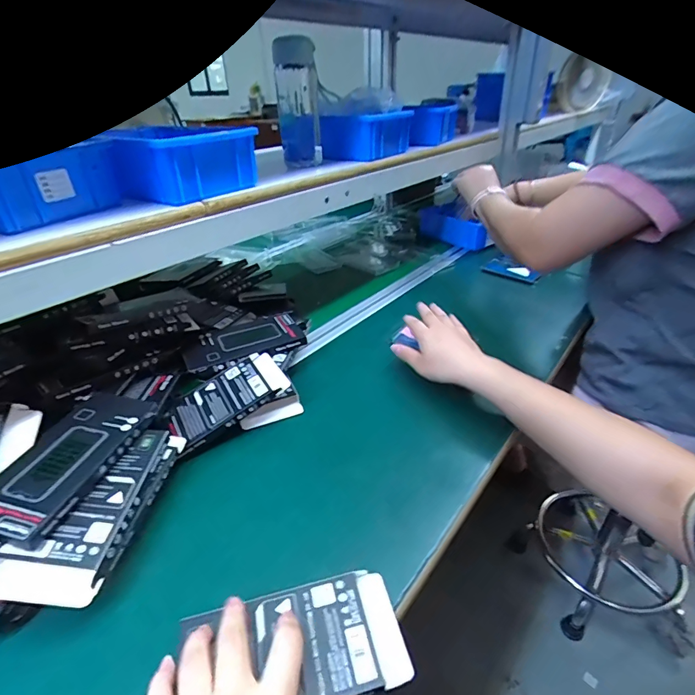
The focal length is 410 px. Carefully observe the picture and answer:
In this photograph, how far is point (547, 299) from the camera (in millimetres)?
735

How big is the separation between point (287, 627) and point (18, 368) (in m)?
0.390

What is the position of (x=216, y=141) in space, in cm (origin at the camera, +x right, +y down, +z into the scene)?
(-14.2, -22.3, 44.3)

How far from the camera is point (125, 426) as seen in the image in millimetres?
393

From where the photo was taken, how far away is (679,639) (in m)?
0.855

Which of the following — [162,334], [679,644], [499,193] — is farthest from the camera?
[679,644]

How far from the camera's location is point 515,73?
0.937 metres

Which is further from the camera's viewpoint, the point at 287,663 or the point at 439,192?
the point at 439,192

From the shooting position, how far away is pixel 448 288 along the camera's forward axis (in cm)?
87.7

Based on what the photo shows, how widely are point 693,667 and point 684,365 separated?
0.703m

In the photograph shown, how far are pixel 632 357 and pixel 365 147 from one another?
20.25 inches

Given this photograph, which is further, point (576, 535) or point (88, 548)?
point (576, 535)

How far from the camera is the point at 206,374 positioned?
50.1 cm

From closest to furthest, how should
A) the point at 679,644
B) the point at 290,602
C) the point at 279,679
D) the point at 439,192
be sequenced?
the point at 279,679, the point at 290,602, the point at 679,644, the point at 439,192

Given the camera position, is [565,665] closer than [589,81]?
Yes

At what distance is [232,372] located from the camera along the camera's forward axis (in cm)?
49.8

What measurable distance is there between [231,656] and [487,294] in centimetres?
74.2

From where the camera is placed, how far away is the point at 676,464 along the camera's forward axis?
34.6cm

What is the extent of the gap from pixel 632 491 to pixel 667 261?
1.127 feet

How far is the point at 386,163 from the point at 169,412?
525mm

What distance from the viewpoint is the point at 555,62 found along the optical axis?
144.5 cm

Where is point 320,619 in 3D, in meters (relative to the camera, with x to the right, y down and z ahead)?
(-0.020, 0.200, 0.302)

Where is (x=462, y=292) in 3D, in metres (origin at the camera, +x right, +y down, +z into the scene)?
(0.242, -0.117, 0.867)
